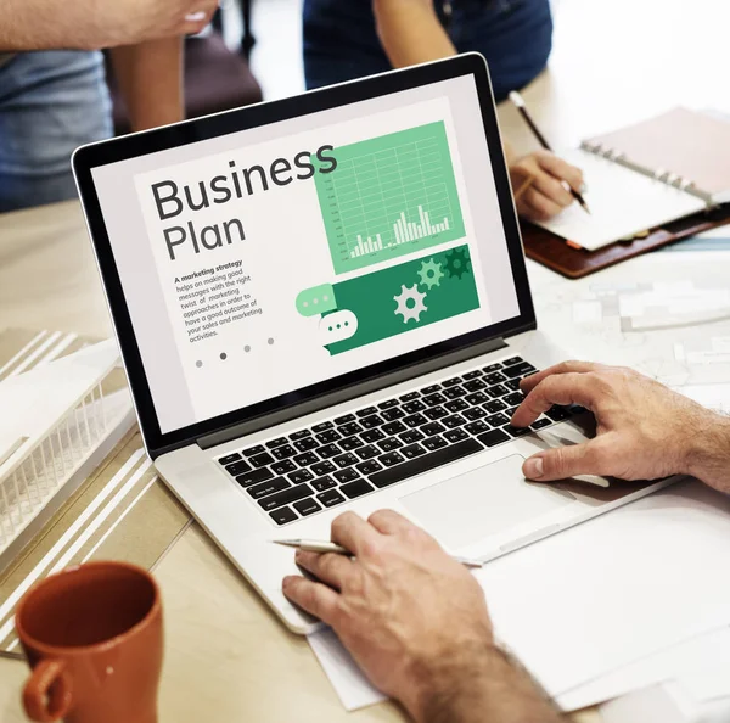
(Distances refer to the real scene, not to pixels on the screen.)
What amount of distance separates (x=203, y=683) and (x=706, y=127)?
1.22 metres

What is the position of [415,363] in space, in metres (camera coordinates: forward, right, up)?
(1.02, 0.05, 0.00)

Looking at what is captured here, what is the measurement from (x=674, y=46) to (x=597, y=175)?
781mm

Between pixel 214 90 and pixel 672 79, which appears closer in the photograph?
pixel 672 79

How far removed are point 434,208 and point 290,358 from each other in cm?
22

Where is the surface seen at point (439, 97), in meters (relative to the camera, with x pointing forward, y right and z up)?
(1.01, 0.08, 0.27)

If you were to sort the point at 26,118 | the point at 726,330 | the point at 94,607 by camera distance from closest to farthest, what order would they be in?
1. the point at 94,607
2. the point at 726,330
3. the point at 26,118

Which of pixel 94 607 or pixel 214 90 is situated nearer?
pixel 94 607

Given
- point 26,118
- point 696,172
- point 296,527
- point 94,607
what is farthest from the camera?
point 26,118

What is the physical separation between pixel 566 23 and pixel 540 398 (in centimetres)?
157

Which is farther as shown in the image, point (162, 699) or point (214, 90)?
point (214, 90)

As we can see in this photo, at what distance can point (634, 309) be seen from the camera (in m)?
1.17

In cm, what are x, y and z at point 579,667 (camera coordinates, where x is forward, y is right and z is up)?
(69, 15, -21)

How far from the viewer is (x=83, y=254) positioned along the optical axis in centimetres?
133

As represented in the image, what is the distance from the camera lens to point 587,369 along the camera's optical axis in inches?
36.8

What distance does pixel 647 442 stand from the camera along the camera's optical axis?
0.85 meters

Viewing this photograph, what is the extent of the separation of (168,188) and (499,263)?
36 cm

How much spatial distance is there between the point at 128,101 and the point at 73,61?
11cm

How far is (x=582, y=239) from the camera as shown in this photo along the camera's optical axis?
4.28 feet

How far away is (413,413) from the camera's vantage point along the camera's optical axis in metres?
0.96

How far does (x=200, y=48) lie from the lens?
8.85 ft

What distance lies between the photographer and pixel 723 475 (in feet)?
2.75

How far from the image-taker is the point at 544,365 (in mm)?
1022
